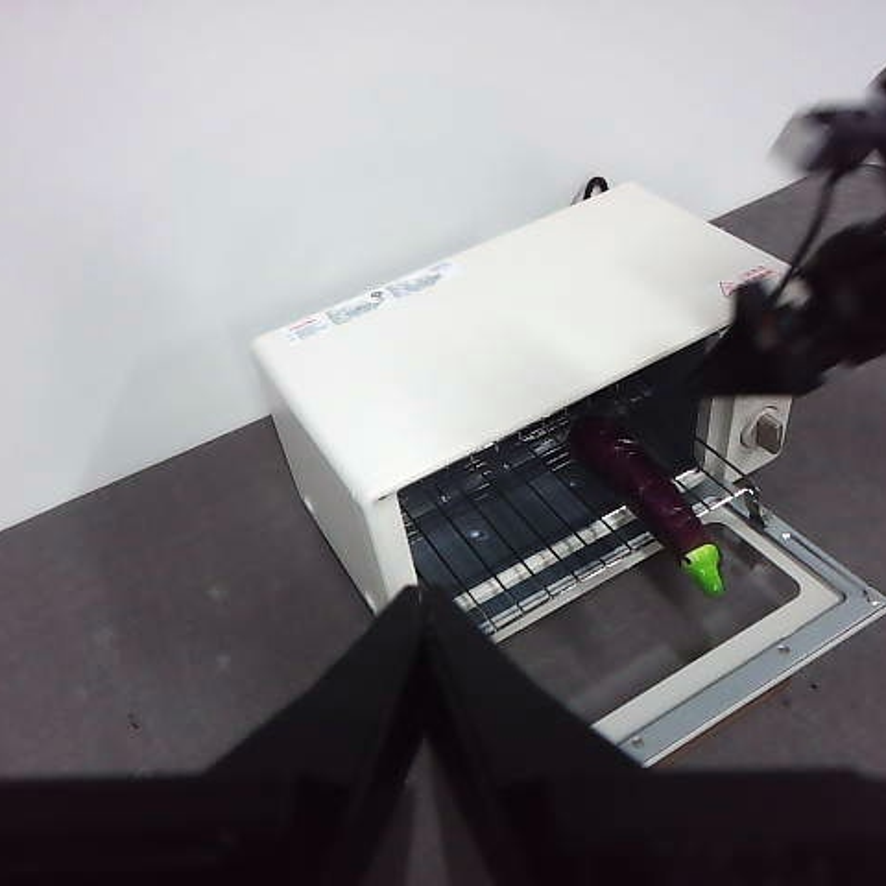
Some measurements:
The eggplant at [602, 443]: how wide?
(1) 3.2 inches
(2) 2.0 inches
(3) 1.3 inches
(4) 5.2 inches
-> 3
